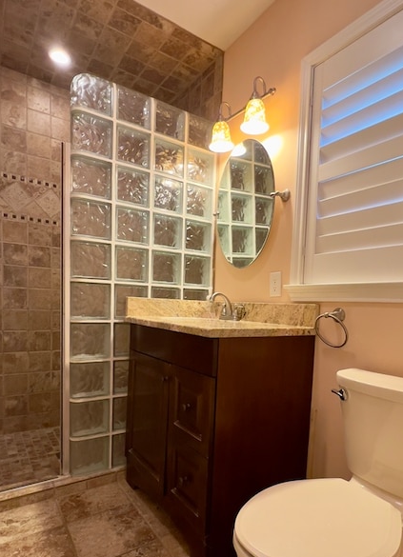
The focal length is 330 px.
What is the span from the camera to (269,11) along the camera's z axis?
1787 mm

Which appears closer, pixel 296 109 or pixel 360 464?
pixel 360 464

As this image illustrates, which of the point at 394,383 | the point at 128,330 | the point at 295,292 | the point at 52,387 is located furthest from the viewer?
the point at 52,387

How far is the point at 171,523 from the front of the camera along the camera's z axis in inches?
49.7

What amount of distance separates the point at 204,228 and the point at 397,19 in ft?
3.88

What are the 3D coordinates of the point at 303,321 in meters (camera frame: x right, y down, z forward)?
(0.43, 0.19, 1.34)

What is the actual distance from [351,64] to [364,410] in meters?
1.27

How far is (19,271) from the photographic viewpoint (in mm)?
2282

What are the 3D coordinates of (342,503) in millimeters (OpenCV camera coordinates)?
(373, 596, 757)

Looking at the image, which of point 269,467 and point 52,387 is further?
point 52,387

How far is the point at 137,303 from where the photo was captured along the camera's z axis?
1694mm

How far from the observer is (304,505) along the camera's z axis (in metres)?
0.75

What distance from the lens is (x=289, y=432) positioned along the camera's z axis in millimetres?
1186

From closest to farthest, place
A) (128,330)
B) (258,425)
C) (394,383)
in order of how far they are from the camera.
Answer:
1. (394,383)
2. (258,425)
3. (128,330)

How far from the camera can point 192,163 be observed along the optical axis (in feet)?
6.55

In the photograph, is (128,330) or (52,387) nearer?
(128,330)

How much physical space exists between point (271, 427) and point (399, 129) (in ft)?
3.68

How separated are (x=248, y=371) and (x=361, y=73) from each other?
116 cm

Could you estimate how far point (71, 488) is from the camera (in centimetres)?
148

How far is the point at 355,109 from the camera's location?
51.2 inches

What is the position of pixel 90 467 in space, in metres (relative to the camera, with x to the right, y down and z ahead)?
(-0.55, 0.96, 1.56)

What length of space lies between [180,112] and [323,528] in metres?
2.01

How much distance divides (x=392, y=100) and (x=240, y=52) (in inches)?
41.6
